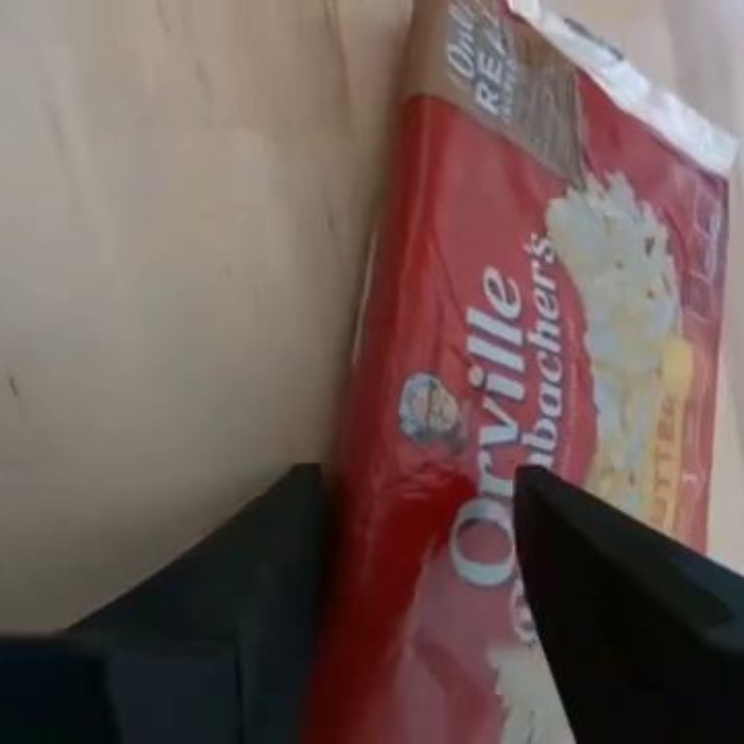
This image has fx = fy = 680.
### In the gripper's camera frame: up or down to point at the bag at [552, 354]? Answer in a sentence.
Aiming the end effector at the bag at [552, 354] requires, in the camera image, a move up.

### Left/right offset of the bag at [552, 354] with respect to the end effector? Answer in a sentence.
To be in line with the bag at [552, 354], the fingertips should slide 2.3 cm to the right.

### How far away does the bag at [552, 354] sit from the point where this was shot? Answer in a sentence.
The distance between the lens and the bag at [552, 354] is 11.9 cm.

